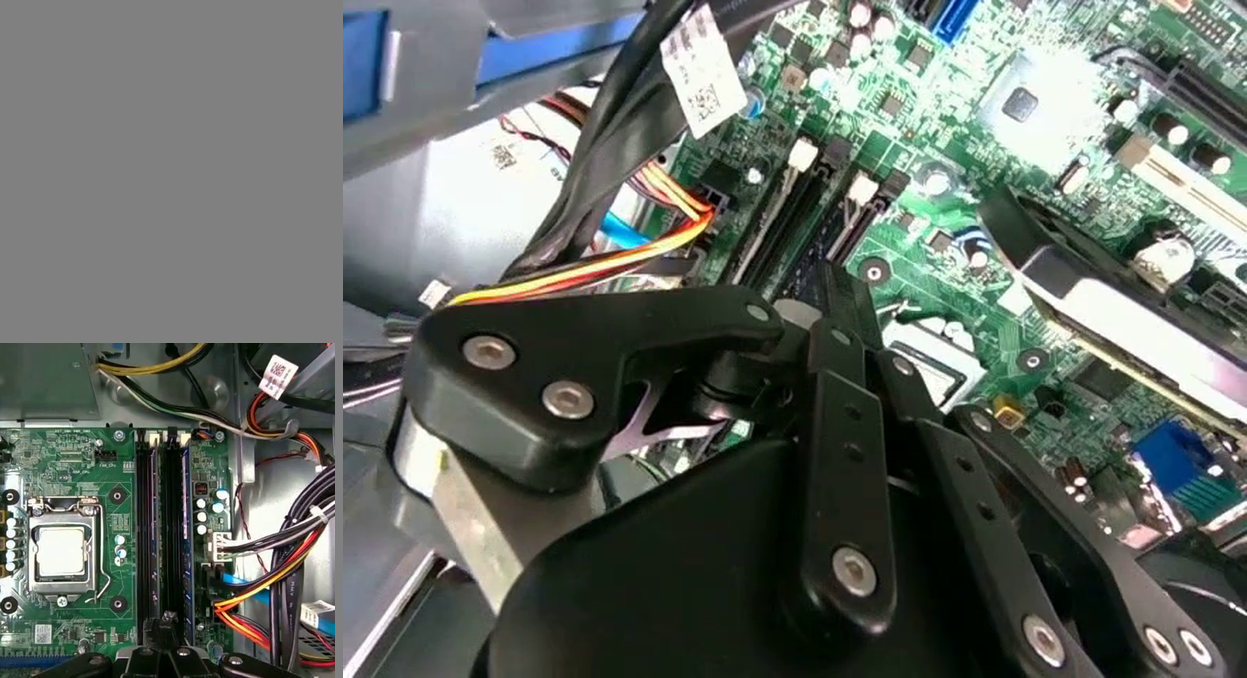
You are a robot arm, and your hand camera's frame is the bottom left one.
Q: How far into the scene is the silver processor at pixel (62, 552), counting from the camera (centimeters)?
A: Roughly 19.9 cm.
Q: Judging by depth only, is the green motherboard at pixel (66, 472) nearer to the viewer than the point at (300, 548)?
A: No.
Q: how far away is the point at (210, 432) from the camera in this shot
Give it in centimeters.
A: Roughly 21.8 cm.
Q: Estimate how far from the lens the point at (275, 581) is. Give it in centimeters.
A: Roughly 17.1 cm.
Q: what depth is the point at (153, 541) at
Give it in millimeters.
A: Roughly 209 mm.
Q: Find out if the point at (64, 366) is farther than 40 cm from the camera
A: No.
